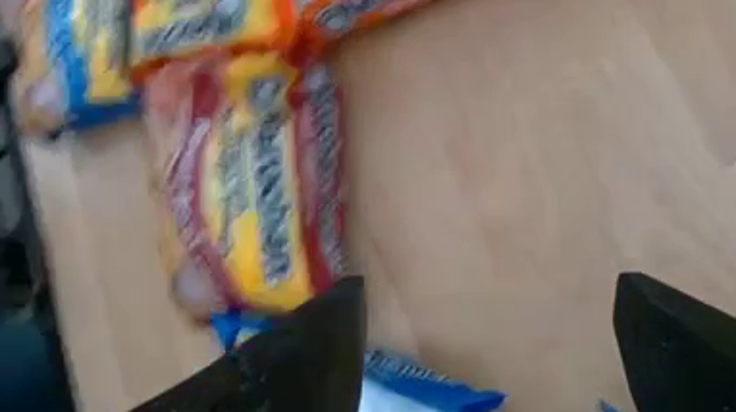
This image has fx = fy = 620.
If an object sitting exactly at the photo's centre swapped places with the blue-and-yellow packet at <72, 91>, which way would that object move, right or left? left
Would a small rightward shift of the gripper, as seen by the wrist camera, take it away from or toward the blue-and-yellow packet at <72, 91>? away from
